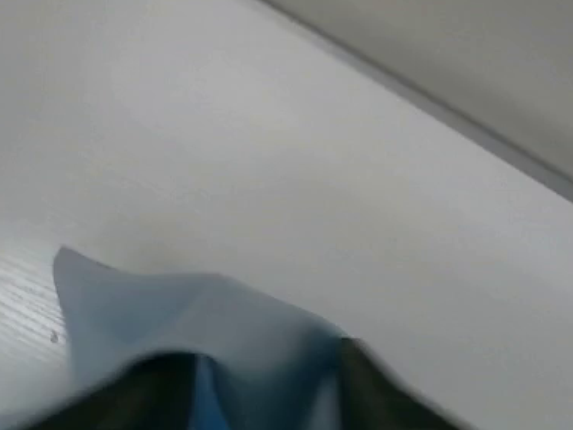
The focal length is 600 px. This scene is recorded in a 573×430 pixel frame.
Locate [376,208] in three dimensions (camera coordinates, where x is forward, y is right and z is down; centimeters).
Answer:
(47.9, 7.1, -0.4)

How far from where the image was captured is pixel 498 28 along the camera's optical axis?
0.381 meters

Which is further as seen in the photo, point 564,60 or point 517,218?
point 517,218

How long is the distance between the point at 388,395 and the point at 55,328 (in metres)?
0.356

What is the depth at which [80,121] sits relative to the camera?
0.434 m

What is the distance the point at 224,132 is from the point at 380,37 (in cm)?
13.2

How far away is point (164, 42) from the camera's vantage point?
457mm

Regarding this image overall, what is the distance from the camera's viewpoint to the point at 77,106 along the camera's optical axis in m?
0.435

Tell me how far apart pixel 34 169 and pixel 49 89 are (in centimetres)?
5.8

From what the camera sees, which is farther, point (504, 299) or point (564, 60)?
point (504, 299)

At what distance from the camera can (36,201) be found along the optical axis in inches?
16.43

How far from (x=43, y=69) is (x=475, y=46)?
0.970ft

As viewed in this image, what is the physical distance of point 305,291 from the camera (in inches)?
17.91

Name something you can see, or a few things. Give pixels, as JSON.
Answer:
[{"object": "cloth", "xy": [180, 312]}]

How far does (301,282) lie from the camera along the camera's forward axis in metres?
0.455

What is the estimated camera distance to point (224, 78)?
0.465 m

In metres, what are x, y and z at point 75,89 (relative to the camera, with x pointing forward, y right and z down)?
(0.436, -0.149, -0.088)
